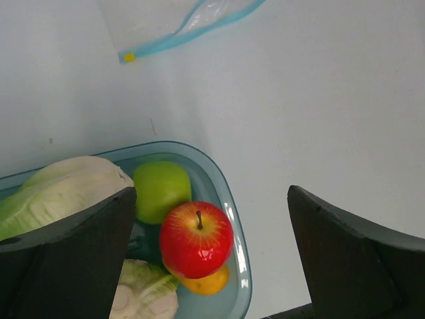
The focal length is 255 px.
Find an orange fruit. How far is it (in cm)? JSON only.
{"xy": [206, 282], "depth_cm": 29.9}
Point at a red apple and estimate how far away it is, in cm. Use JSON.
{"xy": [196, 238], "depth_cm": 24.8}
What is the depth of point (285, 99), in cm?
37.6
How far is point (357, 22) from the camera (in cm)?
38.9
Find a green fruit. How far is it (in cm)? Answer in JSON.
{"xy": [161, 189], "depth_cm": 28.7}
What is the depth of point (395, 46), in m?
0.40
